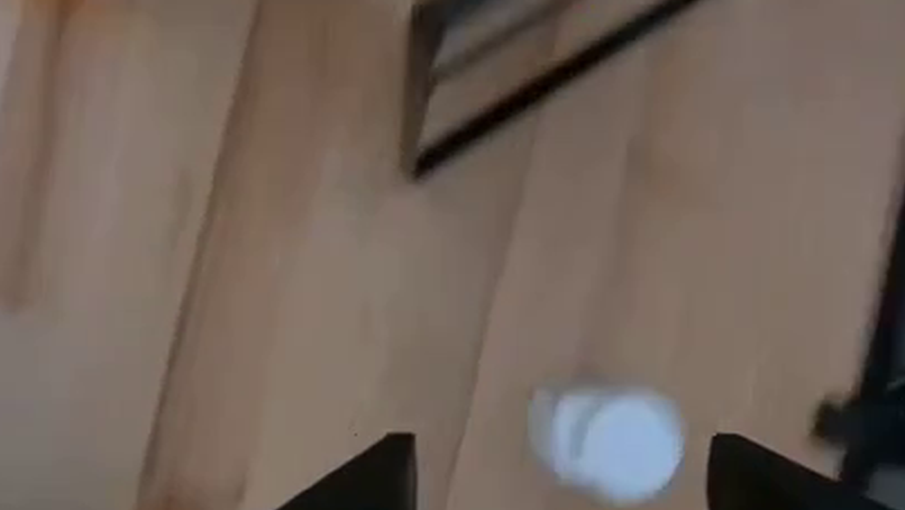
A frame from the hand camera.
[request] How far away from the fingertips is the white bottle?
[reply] Around 0.169 m
